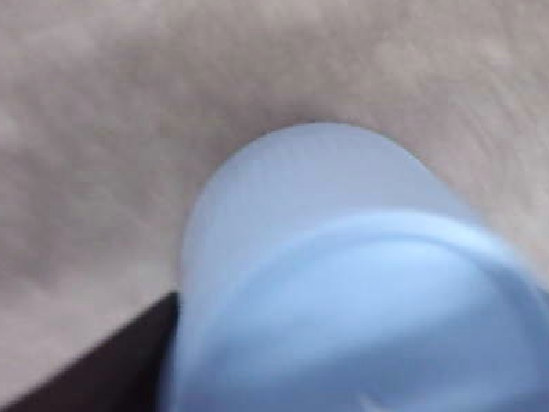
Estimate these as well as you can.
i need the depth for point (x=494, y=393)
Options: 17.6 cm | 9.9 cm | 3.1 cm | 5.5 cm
9.9 cm
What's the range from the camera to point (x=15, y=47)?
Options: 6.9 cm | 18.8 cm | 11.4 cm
18.8 cm
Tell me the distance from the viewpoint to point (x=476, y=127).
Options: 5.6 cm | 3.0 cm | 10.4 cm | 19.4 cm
19.4 cm
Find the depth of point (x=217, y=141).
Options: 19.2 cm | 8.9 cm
19.2 cm
